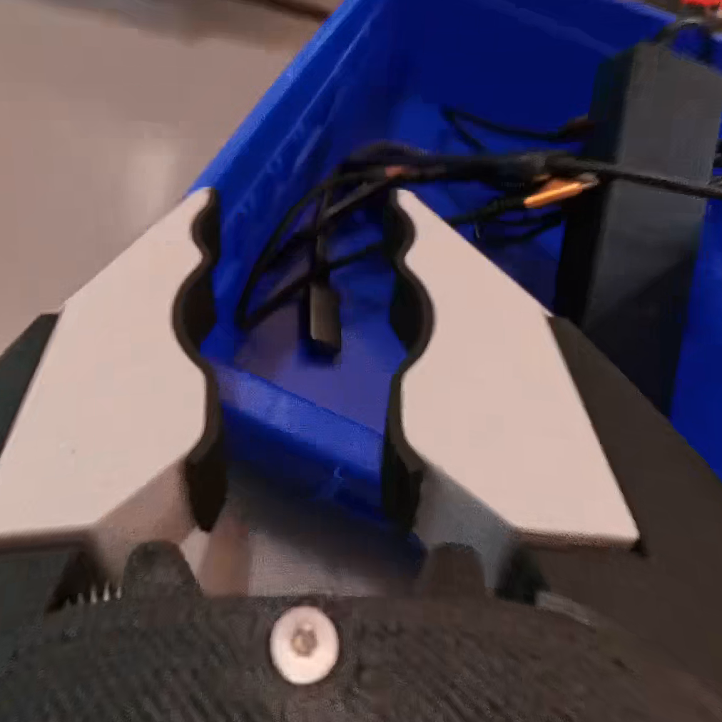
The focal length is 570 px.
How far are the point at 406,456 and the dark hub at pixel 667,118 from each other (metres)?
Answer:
0.212 m
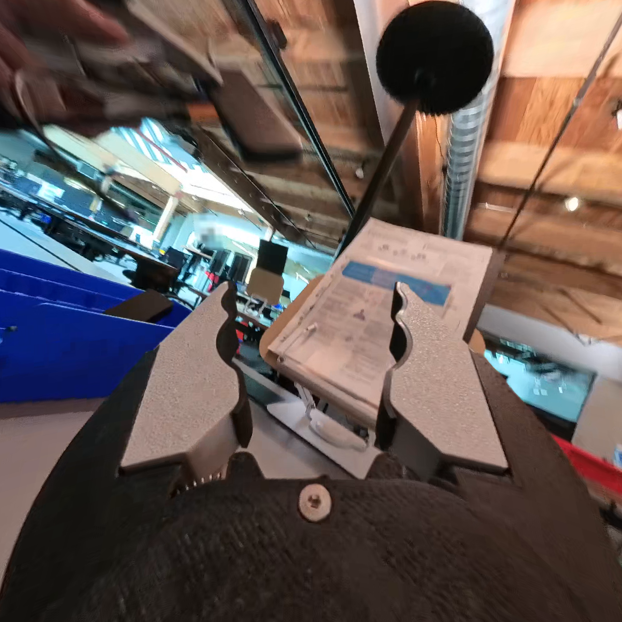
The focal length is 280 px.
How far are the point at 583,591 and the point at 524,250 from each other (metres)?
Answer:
6.071 m
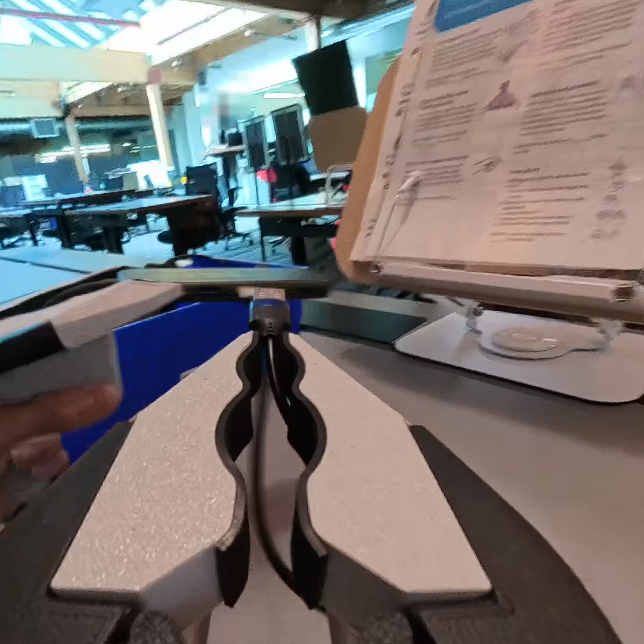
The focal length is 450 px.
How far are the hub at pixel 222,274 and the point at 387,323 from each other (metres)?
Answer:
0.390 m
